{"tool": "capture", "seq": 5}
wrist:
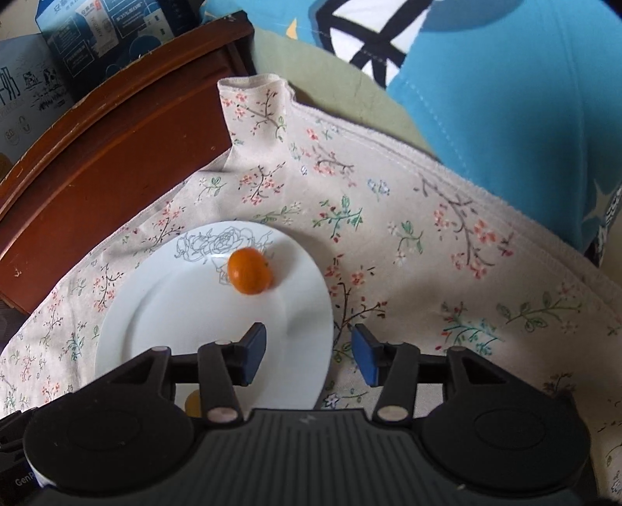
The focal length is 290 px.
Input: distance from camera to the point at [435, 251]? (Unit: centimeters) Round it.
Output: 15 centimeters
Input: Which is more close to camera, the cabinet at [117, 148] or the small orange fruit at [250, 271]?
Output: the small orange fruit
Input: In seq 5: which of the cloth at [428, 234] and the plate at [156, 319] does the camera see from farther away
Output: the plate
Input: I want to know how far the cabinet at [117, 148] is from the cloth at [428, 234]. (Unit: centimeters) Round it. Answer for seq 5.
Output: 29 centimeters
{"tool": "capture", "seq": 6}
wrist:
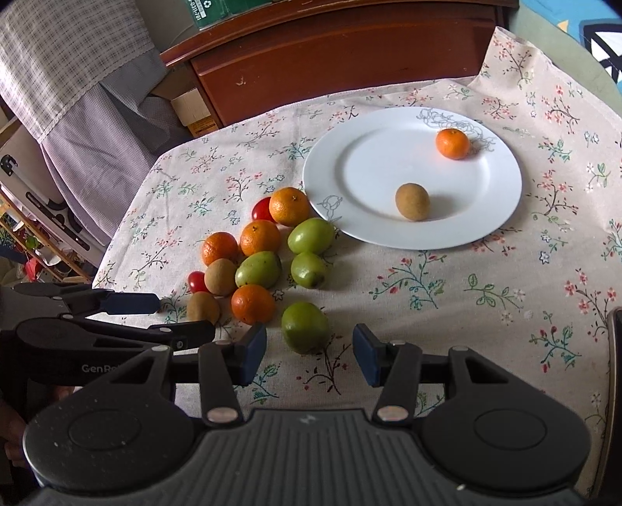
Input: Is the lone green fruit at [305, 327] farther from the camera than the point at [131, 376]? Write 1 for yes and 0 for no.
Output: 1
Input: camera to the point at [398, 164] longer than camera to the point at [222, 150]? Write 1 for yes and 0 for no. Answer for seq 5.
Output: 0
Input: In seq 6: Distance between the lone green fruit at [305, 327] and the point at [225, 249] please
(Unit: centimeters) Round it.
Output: 10 centimeters
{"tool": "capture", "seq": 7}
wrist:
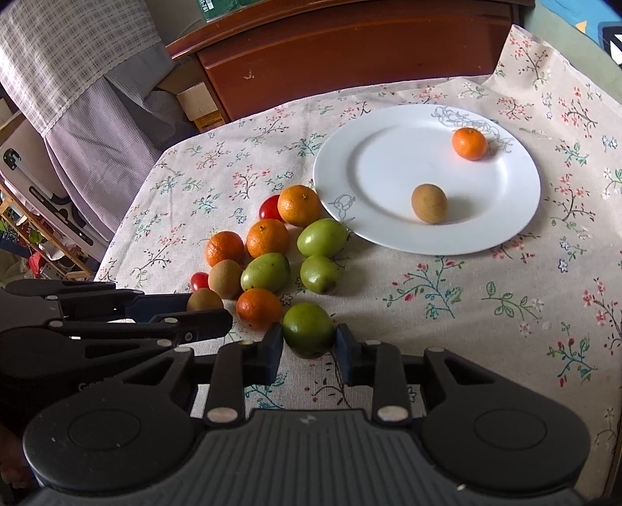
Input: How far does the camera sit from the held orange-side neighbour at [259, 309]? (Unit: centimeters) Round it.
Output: 18 centimeters
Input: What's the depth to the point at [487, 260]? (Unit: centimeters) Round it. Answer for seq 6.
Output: 17 centimeters
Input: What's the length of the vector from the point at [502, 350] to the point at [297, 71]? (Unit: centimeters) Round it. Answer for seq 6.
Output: 39 centimeters
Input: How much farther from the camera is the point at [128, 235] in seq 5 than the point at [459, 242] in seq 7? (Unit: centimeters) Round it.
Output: 12 centimeters
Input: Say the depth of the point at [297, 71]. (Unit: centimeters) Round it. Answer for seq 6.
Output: 33 centimeters
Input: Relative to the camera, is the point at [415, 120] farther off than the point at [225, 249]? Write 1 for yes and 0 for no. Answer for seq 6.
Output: 1
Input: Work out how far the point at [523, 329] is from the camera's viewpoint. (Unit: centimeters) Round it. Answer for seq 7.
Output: 14 centimeters
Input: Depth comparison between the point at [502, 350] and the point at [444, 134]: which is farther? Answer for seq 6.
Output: the point at [444, 134]
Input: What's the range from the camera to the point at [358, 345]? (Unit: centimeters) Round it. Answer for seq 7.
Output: 10 centimeters
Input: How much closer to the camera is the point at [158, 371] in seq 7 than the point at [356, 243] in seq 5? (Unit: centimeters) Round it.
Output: 13 centimeters
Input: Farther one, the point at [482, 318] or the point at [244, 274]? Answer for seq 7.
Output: the point at [244, 274]
